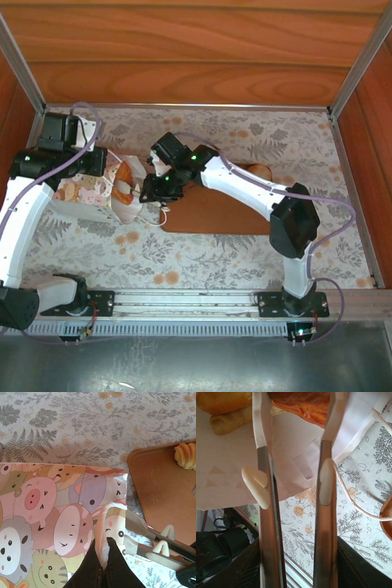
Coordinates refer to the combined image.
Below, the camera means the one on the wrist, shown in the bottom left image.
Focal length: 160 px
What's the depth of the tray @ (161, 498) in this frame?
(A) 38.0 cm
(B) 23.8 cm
A
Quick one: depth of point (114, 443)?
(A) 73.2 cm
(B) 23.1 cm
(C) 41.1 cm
C
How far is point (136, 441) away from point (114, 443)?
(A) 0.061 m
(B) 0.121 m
A
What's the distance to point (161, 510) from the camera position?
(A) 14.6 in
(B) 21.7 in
A
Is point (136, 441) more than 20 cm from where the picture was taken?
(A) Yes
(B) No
A
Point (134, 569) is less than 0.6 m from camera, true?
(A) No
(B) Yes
B
